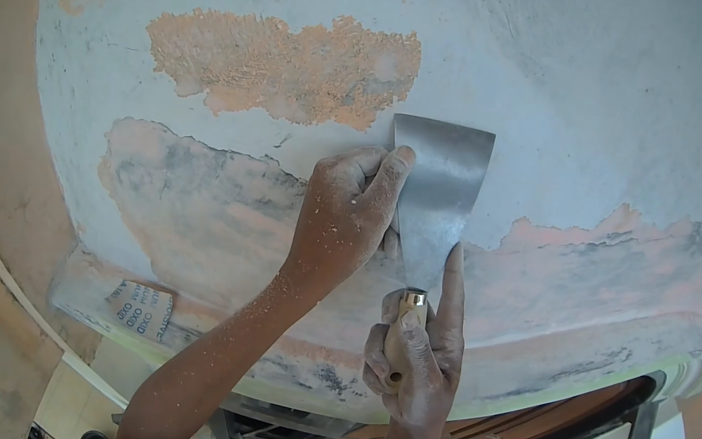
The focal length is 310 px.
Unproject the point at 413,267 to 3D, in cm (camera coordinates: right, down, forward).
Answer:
(4.4, 3.4, 21.5)

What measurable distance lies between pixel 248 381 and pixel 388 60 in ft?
1.260

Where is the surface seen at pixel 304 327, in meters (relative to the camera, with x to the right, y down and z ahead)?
(-0.060, 0.144, 0.393)

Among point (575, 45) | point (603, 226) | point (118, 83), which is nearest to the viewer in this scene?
point (575, 45)

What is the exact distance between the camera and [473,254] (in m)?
0.280

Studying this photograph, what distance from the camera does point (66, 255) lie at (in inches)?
12.84

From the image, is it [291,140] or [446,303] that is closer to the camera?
[446,303]

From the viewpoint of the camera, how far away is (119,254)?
361 millimetres

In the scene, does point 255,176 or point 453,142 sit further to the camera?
point 255,176

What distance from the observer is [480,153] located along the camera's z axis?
0.203 meters

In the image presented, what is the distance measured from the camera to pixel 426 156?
0.684ft

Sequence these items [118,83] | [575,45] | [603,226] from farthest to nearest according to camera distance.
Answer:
[603,226], [118,83], [575,45]

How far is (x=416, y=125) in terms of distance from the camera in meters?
0.207

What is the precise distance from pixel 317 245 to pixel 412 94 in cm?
11.8

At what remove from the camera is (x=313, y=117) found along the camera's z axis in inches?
8.44

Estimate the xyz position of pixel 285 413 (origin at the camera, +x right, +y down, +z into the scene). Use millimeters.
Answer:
(-175, 545, 739)

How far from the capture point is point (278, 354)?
1.264ft

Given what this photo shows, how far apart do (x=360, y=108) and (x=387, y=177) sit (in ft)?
0.180

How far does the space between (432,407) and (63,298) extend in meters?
0.495

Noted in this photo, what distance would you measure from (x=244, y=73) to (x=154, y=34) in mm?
85

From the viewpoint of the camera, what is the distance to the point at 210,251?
0.320m

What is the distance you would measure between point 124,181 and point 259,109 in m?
0.187

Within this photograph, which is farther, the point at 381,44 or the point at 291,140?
the point at 291,140
